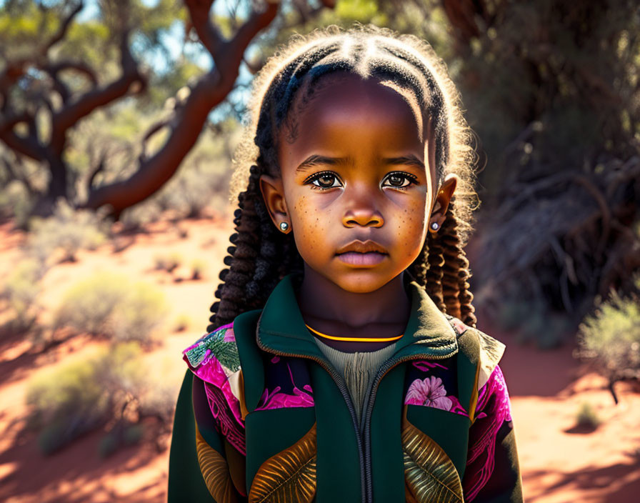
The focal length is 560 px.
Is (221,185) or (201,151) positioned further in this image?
(201,151)

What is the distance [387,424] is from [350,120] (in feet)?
2.33

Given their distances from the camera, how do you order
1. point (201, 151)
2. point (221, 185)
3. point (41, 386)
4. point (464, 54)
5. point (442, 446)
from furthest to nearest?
point (201, 151)
point (221, 185)
point (464, 54)
point (41, 386)
point (442, 446)

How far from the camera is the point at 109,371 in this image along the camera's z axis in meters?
4.67

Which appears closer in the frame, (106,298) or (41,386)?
(41,386)

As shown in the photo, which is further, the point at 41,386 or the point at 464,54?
the point at 464,54

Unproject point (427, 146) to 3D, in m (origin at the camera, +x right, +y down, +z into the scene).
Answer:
(0.27, -0.26, 1.40)

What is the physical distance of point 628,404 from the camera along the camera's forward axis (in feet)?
13.7

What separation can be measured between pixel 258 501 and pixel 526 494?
252 cm

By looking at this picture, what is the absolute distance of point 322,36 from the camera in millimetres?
1714

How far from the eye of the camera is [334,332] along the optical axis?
147cm

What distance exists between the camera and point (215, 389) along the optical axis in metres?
1.37

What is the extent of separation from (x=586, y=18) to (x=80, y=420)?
245 inches

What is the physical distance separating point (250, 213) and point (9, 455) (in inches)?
138

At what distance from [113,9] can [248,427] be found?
32.6 ft

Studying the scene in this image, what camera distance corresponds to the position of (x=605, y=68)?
18.0 ft

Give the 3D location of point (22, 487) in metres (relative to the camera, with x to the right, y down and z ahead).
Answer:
(-1.95, 1.55, 3.67)

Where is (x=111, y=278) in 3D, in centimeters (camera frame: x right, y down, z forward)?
(-247, 32, 662)

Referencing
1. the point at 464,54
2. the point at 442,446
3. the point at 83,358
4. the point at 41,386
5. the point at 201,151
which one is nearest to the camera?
the point at 442,446

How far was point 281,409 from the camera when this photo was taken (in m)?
1.30

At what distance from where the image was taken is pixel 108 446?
403cm

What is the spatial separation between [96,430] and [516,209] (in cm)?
473

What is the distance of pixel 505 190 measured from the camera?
625 cm
